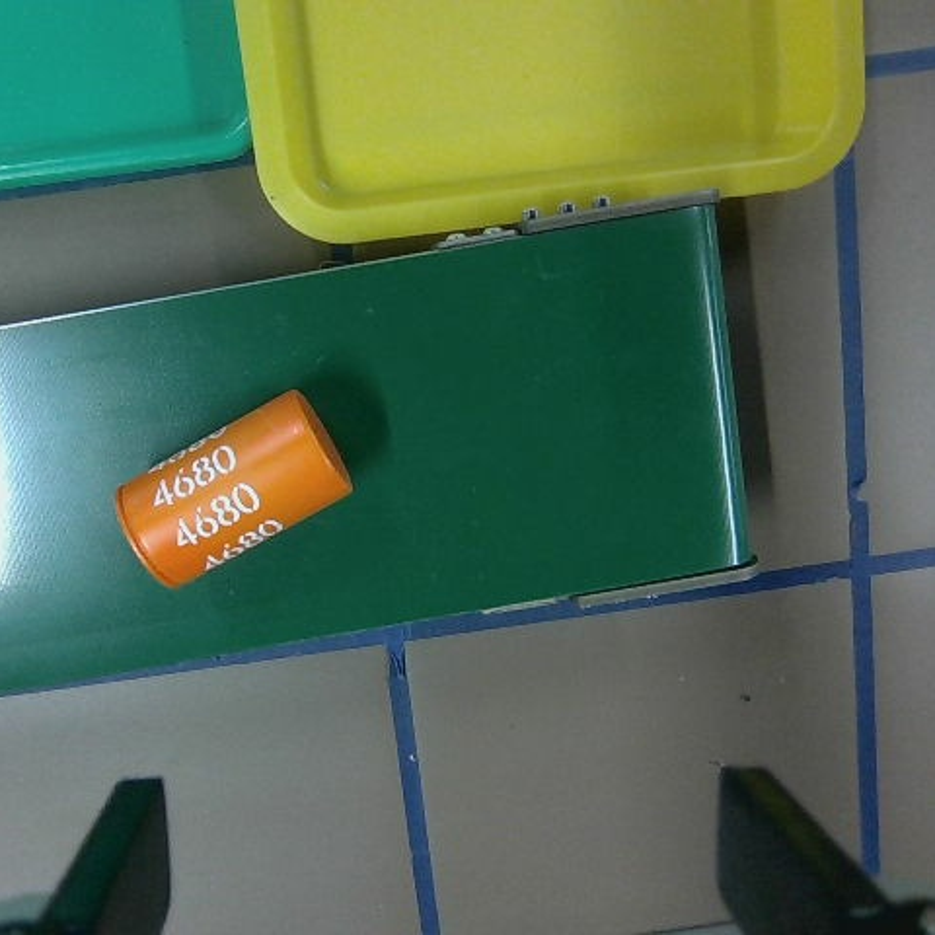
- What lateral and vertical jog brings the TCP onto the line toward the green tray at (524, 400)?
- 2.0 inches to the right, 2.4 inches up
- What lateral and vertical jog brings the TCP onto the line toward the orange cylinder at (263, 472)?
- 2.1 inches to the left, 1.4 inches up
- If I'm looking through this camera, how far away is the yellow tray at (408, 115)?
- 16.4 inches
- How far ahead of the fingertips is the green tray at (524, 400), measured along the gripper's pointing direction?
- 8.6 inches
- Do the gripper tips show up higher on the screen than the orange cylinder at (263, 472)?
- no
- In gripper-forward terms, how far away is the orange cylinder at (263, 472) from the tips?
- 7.4 inches
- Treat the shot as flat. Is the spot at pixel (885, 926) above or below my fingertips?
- below
